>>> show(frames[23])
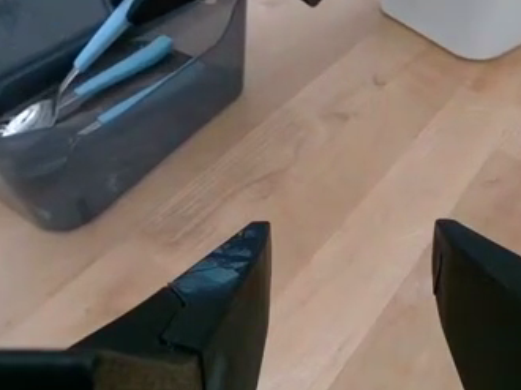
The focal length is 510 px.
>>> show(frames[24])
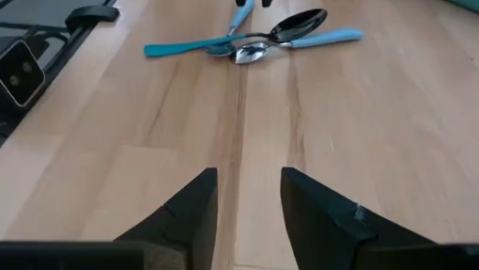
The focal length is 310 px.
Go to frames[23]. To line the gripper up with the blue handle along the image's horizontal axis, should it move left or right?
left
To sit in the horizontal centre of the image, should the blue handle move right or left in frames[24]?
left
